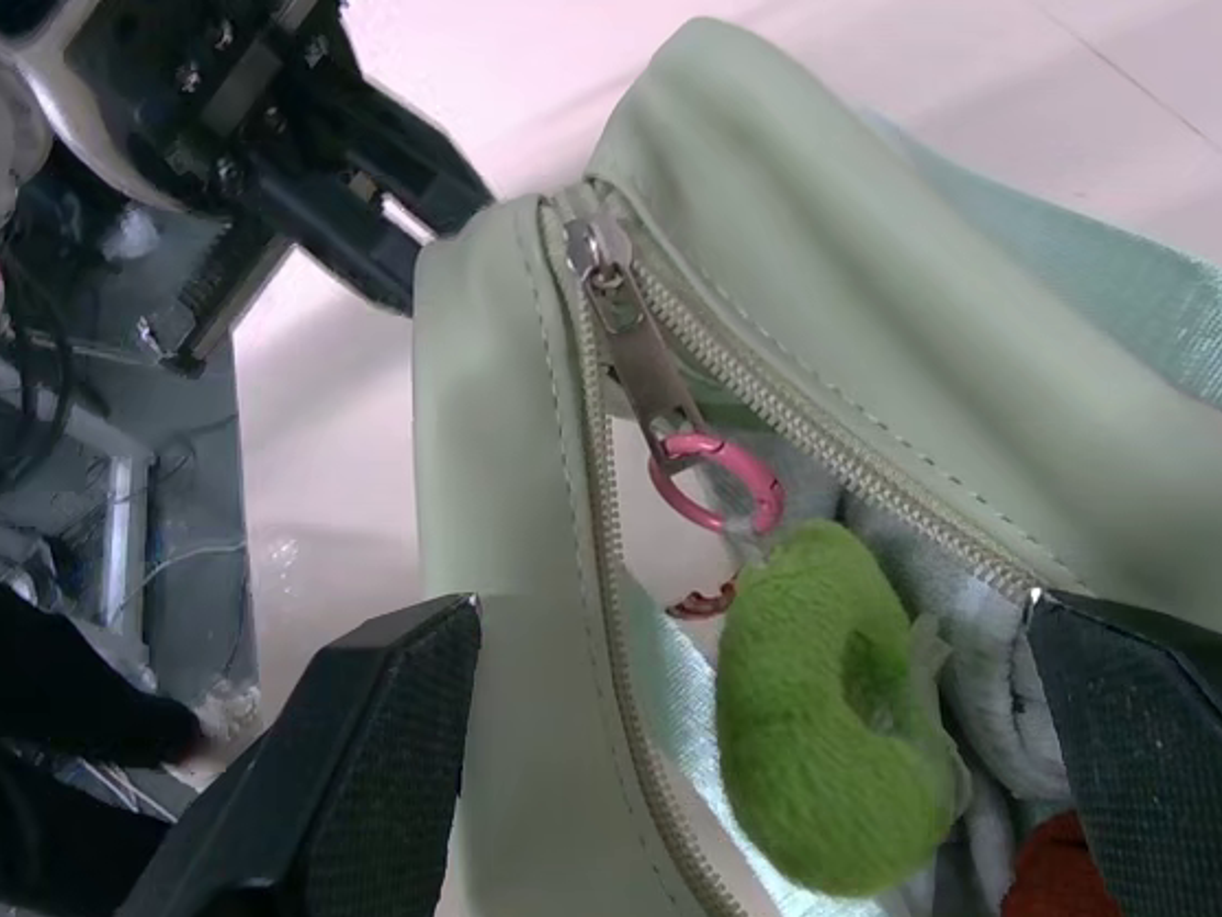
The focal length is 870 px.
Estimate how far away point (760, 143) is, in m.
0.11
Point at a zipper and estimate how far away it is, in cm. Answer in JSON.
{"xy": [630, 323], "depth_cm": 11.5}
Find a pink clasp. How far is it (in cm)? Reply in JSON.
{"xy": [689, 444], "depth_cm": 12.9}
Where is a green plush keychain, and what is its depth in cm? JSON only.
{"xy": [845, 777], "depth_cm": 9.9}
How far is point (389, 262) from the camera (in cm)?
15.8
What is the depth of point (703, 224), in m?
0.11
